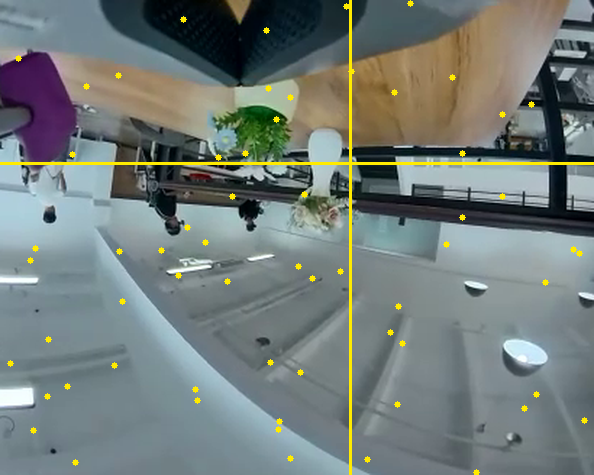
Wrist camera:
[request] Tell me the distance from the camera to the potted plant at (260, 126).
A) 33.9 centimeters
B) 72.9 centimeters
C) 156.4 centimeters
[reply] A) 33.9 centimeters
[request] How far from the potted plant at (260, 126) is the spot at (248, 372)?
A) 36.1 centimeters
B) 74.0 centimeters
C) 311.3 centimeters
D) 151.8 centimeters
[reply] D) 151.8 centimeters
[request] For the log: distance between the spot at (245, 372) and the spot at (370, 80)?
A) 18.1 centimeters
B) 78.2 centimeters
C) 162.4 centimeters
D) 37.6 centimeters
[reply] C) 162.4 centimeters
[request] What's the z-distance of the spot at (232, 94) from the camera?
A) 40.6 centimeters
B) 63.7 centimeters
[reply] A) 40.6 centimeters
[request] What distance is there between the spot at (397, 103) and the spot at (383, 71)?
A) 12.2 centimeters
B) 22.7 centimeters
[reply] A) 12.2 centimeters
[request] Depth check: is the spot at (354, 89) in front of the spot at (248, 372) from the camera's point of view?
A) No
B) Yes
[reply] B) Yes
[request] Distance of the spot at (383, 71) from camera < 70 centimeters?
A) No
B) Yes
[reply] B) Yes
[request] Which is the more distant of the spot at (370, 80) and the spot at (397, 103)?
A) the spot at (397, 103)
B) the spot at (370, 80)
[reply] A) the spot at (397, 103)
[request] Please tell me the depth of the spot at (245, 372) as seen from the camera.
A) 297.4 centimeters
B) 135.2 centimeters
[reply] B) 135.2 centimeters
